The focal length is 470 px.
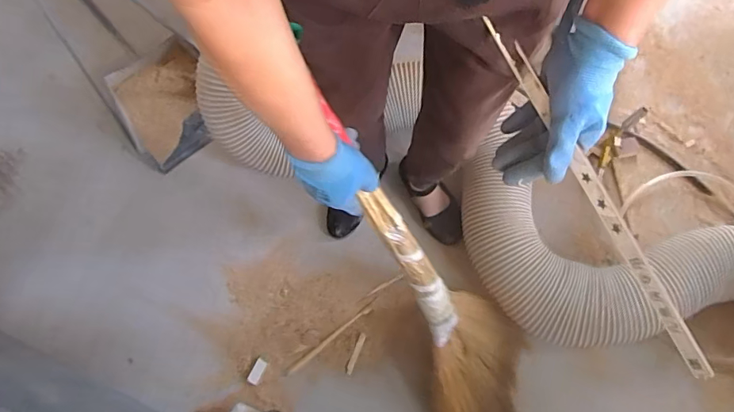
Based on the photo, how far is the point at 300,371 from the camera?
3.609 ft

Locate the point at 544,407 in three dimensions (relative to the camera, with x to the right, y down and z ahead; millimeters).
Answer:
(407, 462, 1046)

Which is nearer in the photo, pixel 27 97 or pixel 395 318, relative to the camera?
pixel 395 318

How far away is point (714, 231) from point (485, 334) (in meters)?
0.584

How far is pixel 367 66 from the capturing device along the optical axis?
0.680m

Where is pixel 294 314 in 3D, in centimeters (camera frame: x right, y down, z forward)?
(-17.6, 26.4, 114.2)

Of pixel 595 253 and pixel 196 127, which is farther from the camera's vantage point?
pixel 196 127

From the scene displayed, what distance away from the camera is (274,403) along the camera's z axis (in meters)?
1.071

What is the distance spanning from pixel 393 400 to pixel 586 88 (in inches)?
35.03

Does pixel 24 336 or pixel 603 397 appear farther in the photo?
pixel 24 336

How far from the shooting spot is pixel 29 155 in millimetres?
1402

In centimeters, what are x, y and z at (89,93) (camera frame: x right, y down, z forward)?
(-81.7, -33.1, 143.9)

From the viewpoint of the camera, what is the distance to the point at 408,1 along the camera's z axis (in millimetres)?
543

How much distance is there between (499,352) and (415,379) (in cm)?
20.5

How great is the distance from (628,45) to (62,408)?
929mm

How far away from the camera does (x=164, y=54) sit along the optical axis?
56.02 inches

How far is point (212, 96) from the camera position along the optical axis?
1.087 m

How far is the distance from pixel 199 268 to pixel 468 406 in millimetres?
748

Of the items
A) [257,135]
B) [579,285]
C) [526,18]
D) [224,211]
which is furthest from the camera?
[224,211]

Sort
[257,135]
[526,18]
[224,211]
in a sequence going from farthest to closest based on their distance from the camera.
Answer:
[224,211] → [257,135] → [526,18]

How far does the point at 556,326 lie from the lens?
1.038 metres

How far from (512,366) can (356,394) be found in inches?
14.58

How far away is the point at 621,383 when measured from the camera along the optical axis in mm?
1050
